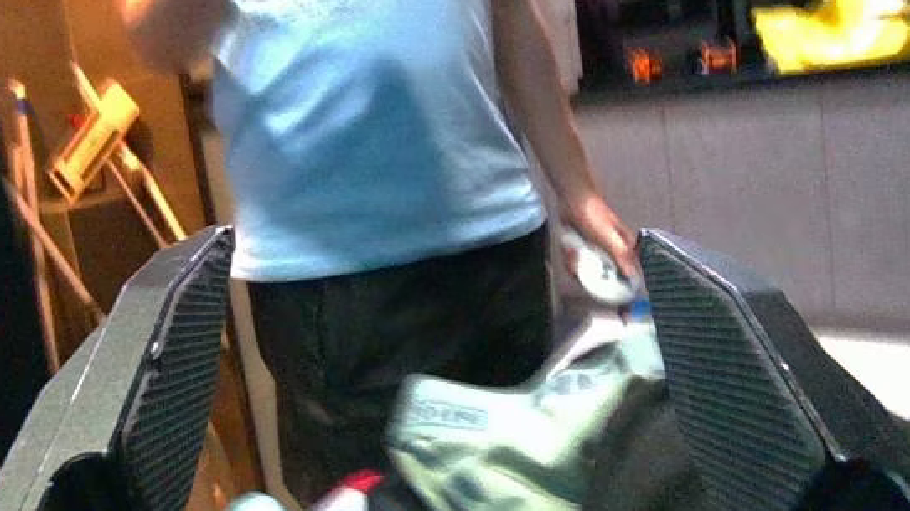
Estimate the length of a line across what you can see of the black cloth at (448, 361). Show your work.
Actual size ~ 30.4 cm
Opposite edges: (278, 394), (549, 343)
Size in the image = sqrt((549 - 278)**2 + (394 - 343)**2) = 276 px
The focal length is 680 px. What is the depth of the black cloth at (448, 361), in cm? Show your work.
Depth = focal length * actual size / size in the image = 680 * 30.4 / 276 = 74.9 cm
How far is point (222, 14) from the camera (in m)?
0.579
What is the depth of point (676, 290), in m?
0.104
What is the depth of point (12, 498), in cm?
6.2
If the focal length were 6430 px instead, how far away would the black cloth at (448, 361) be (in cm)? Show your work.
Depth = focal length * actual size / size in the image = 6430 * 30.4 / 276 = 708.2 cm
